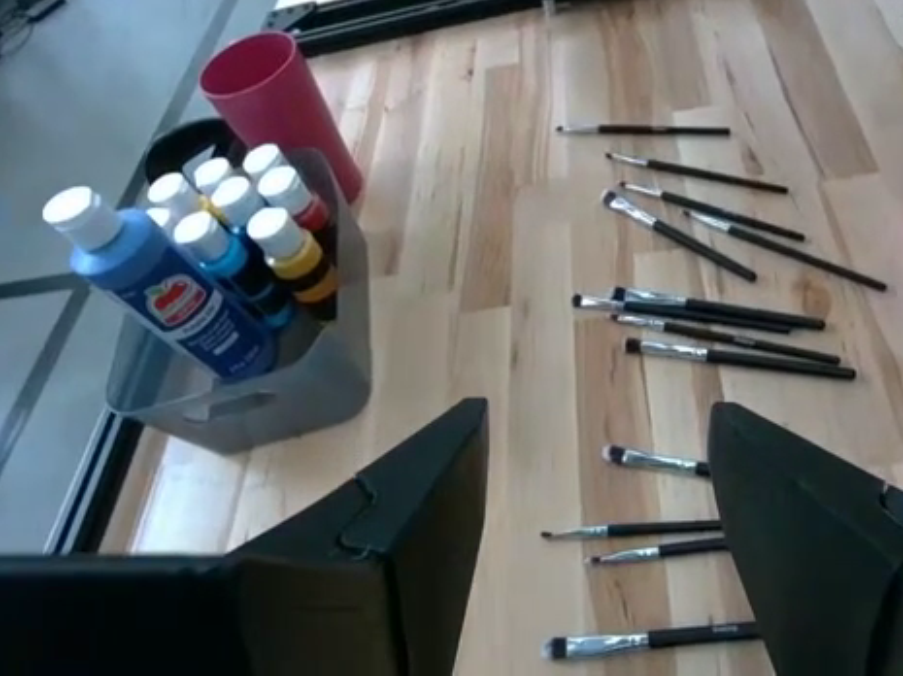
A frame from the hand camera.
Is the grey bin at 232,416 positioned on the right or on the left of the white cap at 80,216, as seen in the image?
1. left
2. right
2
The blue bottle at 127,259 doesn't move. Which direction in the frame, up or down, does the grey bin at 232,416 have to travel to reach it?
1. up
2. down
1
how far and which way, in camera directions (left/right, up/down, forward/back), is the white cap at 80,216 from the blue bottle at 127,259?
1. 1.4 centimeters to the left, 2.1 centimeters down and 1.6 centimeters back
2. 1.4 centimeters to the left, 2.1 centimeters up and 1.6 centimeters back
2
Would the fingertips go beyond being level with the grey bin at 232,416 if the gripper moved 10 centimeters the way it points?
1. Yes
2. No
2
